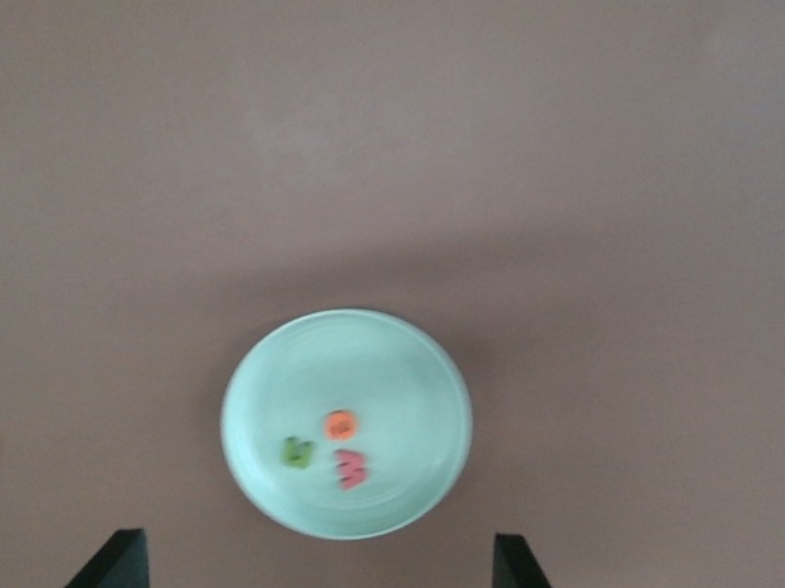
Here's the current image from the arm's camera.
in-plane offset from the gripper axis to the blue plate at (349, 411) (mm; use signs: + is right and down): (1, 46)
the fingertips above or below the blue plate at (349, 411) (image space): below
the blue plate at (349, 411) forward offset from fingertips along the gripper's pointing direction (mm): 326
